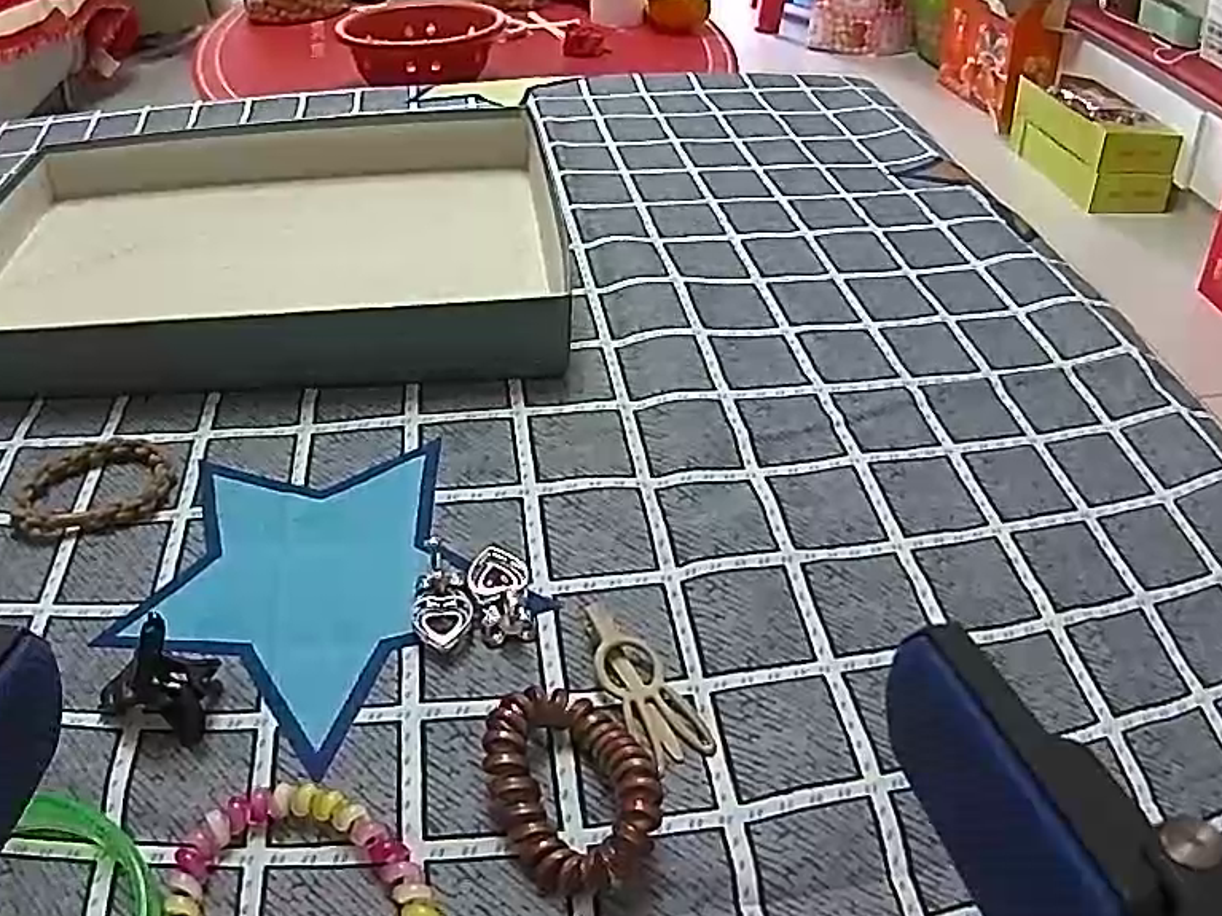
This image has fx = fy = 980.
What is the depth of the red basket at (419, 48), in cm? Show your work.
True size ≈ 15.5 cm
Opposite edges: (345, 44), (498, 38)
Size in pixels = √((498 − 345)² + (44 − 38)²) = 153 px
Distance = focal length × true size / size in pixels = 980 × 15.5 / 153 = 99.3 cm
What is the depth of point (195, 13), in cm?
261.7
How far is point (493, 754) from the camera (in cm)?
22.7
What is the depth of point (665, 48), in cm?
113.7
